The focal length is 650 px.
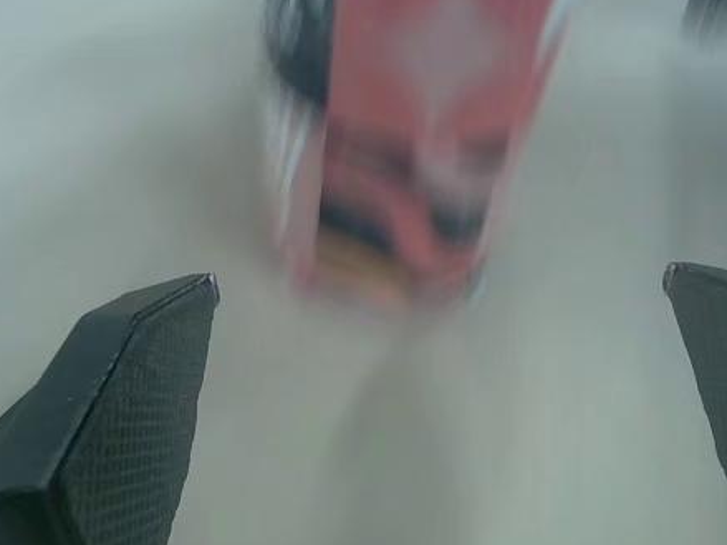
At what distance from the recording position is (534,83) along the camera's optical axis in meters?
0.13

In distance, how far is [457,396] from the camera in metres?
0.15

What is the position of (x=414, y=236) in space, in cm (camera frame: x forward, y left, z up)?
(14.9, -1.2, 0.8)

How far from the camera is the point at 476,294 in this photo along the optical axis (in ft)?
0.56

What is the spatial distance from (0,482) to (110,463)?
11 mm

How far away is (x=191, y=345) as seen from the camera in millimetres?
90

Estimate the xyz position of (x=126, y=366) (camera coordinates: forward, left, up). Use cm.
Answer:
(6.9, 2.5, -1.0)

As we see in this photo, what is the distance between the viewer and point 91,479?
0.203 feet

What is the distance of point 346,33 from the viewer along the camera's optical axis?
0.12 m

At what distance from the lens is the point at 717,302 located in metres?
0.09

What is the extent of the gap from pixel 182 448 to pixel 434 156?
77 millimetres

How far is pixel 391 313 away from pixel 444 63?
0.221 feet

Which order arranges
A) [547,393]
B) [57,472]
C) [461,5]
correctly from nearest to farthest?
1. [57,472]
2. [461,5]
3. [547,393]

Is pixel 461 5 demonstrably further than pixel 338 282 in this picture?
No

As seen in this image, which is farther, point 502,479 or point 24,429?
point 502,479

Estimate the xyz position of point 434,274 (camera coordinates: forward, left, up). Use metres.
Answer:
(0.159, -0.017, 0.000)

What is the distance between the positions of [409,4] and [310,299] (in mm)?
78

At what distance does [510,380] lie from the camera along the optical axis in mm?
154

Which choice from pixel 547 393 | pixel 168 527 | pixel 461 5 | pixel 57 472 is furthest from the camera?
pixel 547 393

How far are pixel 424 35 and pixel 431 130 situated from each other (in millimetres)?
19

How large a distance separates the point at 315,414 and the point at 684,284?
80 mm

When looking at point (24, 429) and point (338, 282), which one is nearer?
point (24, 429)

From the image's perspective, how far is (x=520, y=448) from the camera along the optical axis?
142 mm
